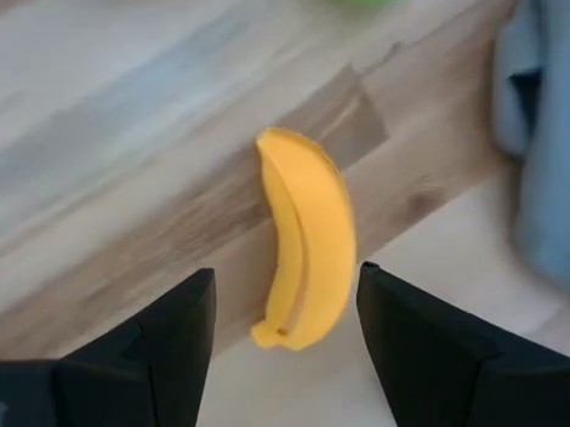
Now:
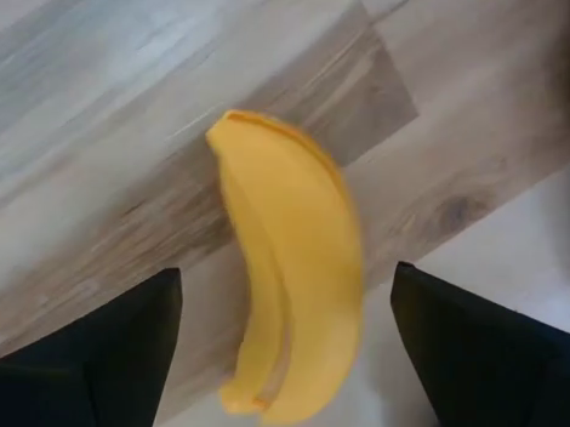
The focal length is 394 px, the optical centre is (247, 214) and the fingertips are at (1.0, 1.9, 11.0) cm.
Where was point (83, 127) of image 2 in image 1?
[167, 139]
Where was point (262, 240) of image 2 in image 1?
[294, 221]
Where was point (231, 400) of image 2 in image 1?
[261, 336]
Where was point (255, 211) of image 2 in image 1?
[292, 199]
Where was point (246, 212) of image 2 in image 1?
[285, 199]
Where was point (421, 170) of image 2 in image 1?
[393, 175]
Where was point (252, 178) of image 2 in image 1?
[290, 176]
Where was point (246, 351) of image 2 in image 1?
[273, 299]
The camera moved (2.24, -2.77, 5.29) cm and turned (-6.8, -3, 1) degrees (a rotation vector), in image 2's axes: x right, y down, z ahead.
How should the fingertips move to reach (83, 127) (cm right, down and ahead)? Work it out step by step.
Same point in image 1: (167, 139)
Lens distortion: small
Corrected for the turn = (167, 139) rotated by (6.8, 3, -1) degrees = (184, 91)
Parallax in x = 184 - 83 = 101 px
Pixels from centre = 184 - 247 = -63 px
Depth = (focal length · move right - pixels from centre · move ahead) / parallax = (394 · 2.24 - (-63) · 5.29) / 101 = (882.56 - (-333.27)) / 101 = 1215.83 / 101 = 12.0 cm
Right of the camera = (x - centre x) · depth / focal length = (83 - 247) · 12.0 / 394 = -5.0 cm
Down from the camera = (y - centre y) · depth / focal length = (127 - 214) · 12.0 / 394 = -2.6 cm
From the fingertips = (right, down, depth) - fingertips = (-5.0, -2.6, 12.0) - (1.0, 1.9, 11.0) = (-6.0, -4.5, 1.0) cm
Between the fingers? no
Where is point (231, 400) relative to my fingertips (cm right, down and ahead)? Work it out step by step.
Same point in image 1: (261, 336)
Lens distortion: small
Corrected for the turn = (261, 336) rotated by (6.8, 3, -1) degrees = (283, 286)
Parallax in y = 286 - 400 = -114 px
Pixels from centre = 286 - 214 = 72 px
Depth = (focal length · move down - pixels from centre · move ahead) / parallax = (394 · (-2.77) - 72 · 5.29) / (-114) = (-1091.38 - 380.88) / (-114) = -1472.26 / (-114) = 12.9 cm
Right of the camera = (x - centre x) · depth / focal length = (231 - 247) · 12.9 / 394 = -0.5 cm
Down from the camera = (y - centre y) · depth / focal length = (400 - 214) · 12.9 / 394 = 6.1 cm
From the fingertips = (right, down, depth) - fingertips = (-0.5, 6.1, 12.9) - (1.0, 1.9, 11.0) = (-1.5, 4.2, 1.9) cm
Between the fingers? no
